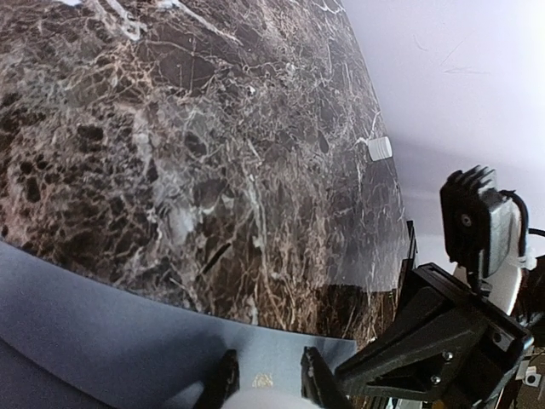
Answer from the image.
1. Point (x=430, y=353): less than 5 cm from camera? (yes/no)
No
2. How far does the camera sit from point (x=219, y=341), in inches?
Approx. 3.7 in
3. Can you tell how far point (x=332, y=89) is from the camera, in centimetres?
Approx. 23.7 cm
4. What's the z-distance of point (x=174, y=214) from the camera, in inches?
Approx. 3.5 in
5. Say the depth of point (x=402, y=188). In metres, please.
Approx. 0.523 m
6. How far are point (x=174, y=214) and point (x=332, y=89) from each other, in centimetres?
Approx. 20.1 cm
